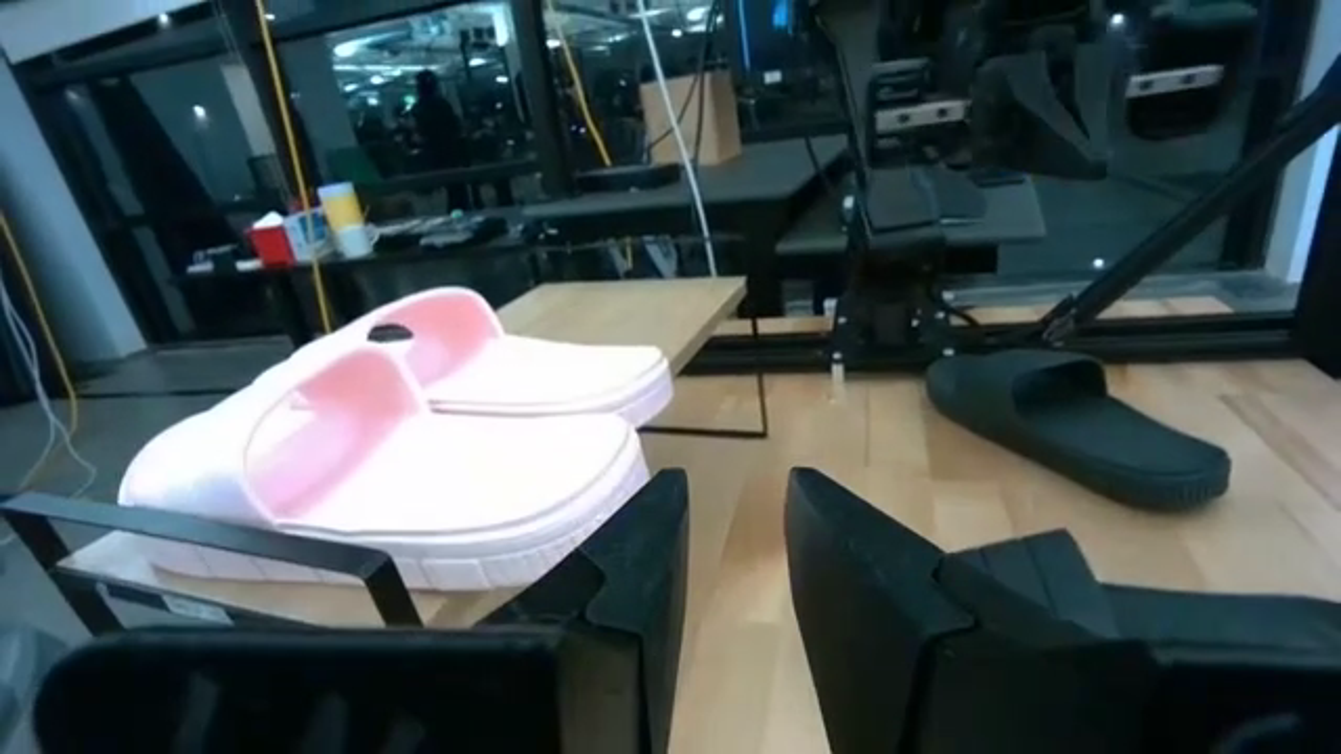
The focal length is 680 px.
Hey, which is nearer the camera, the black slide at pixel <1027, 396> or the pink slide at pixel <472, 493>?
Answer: The pink slide
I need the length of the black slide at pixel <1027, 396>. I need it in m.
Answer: Approx. 0.22 m
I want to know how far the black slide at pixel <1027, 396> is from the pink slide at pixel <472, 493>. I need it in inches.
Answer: Approx. 18 in
